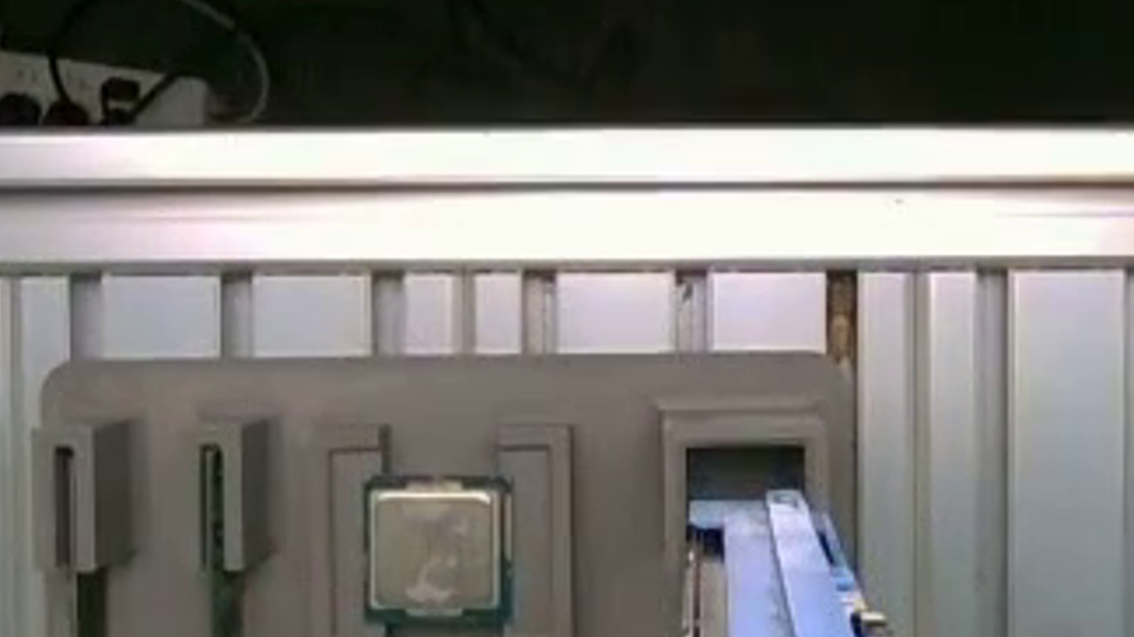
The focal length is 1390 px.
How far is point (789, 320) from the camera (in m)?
0.367
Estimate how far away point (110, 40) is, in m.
1.192
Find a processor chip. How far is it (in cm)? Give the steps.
Pixel: (439, 551)
Opposite edges: (439, 477), (439, 624)
Size in pixels = 624 − 477 = 147 px
True size ≈ 3.7 cm
Depth = focal length × true size / size in pixels = 1390 × 3.7 / 147 = 35.0 cm
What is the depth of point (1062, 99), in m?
1.209
